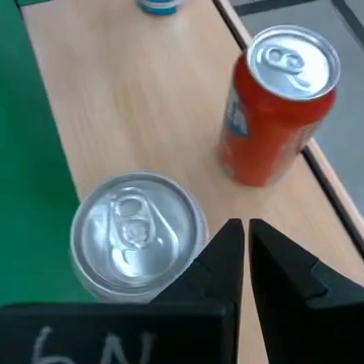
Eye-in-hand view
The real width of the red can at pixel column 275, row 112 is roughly 5.9 centimeters.
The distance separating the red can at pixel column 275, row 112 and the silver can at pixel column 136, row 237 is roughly 10.3 centimeters.
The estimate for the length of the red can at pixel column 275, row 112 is 12.3 centimeters.
